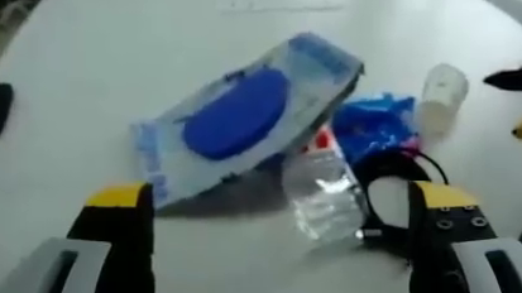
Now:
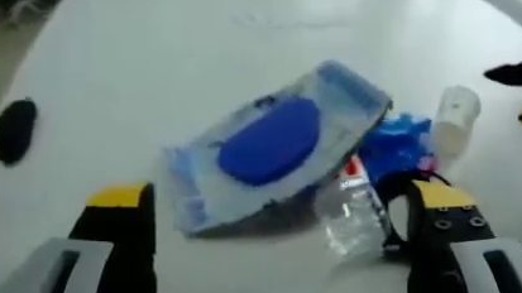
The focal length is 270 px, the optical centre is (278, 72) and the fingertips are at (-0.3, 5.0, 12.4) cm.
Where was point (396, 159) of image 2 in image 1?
[376, 138]
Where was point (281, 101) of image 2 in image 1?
[249, 74]
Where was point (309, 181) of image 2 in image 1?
[271, 151]
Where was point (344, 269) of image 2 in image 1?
[319, 256]
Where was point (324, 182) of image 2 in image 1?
[289, 154]
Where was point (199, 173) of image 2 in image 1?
[163, 149]
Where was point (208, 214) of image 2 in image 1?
[169, 190]
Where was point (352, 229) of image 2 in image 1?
[325, 211]
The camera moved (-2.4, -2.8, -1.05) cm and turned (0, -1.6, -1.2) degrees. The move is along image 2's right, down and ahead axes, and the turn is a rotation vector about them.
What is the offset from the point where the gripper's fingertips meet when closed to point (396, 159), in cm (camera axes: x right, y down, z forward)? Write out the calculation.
Same point in image 1: (376, 138)
Lens distortion: too large to triangulate
Depth ≈ 29.0 cm
Right of the camera ≈ 14.1 cm
Down from the camera ≈ 10.5 cm
Offset = (right, down, depth) - fingertips = (14.1, 10.5, 29.0) - (-0.3, 5.0, 12.4) = (14.4, 5.5, 16.6) cm
Would the fingertips close on that exact spot? no
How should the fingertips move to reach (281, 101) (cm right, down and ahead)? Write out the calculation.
Same point in image 1: (249, 74)
Lens distortion: small
Corrected for the turn = (249, 74) rotated by (0, 1.6, 1.2) degrees = (257, 73)
Shift in y = 73 - 101 = -28 px
Pixels from centre = 73 - 72 = 1 px
Depth = (focal length · move down - pixels from centre · move ahead) / shift = (270 · (-2.8) - 1 · (-1.05)) / (-28) = (-756 - (-1.05)) / (-28) = -754.95 / (-28) = 27.0 cm
Right of the camera = (x - centre x) · depth / focal length = (281 - 278) · 27.0 / 270 = 0.3 cm
Down from the camera = (y - centre y) · depth / focal length = (101 - 72) · 27.0 / 270 = 2.9 cm
Offset = (right, down, depth) - fingertips = (0.3, 2.9, 27.0) - (-0.3, 5.0, 12.4) = (0.6, -2.1, 14.6) cm
Would the fingertips close on that exact spot? no
